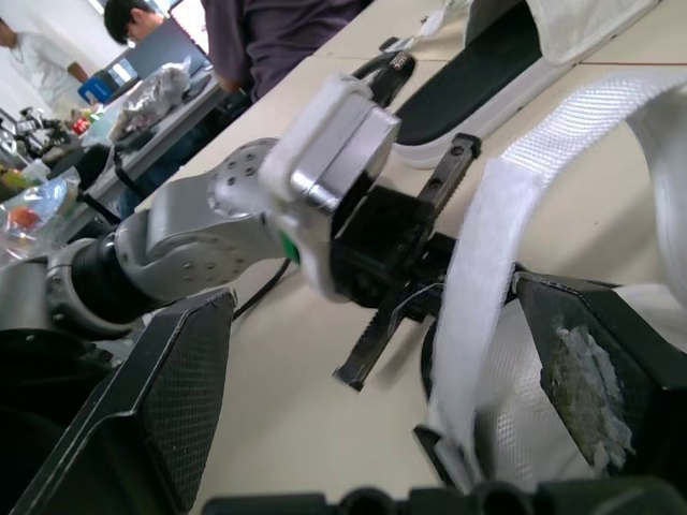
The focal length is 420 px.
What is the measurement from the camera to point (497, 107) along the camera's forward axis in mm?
275

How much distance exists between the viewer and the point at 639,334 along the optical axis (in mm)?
66

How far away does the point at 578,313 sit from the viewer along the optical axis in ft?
0.249

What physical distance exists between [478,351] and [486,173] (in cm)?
4.4

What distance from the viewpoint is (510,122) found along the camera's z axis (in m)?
0.278

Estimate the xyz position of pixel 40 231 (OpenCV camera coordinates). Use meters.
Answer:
(-0.761, -0.068, 1.033)

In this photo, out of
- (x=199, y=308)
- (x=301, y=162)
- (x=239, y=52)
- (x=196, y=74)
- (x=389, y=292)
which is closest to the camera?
(x=199, y=308)

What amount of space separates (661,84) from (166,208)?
213 millimetres

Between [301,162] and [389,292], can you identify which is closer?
[301,162]

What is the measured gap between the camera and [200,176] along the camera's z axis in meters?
0.229

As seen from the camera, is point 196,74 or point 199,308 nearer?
point 199,308

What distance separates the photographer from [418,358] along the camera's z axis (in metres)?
0.201

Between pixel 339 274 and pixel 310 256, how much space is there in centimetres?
1.6

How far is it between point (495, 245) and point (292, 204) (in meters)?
0.066

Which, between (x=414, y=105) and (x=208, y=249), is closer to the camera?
(x=208, y=249)

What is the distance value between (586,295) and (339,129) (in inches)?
3.32

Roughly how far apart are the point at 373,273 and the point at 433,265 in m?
0.028

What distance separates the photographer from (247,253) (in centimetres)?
23.0

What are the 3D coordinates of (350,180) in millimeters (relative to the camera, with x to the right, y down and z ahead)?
(2, -24, 130)

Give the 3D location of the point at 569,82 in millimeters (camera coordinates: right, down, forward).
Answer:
(147, -115, 271)

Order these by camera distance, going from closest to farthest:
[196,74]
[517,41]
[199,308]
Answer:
[199,308] → [517,41] → [196,74]

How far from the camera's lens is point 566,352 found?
80 mm

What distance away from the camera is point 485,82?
11.33 inches
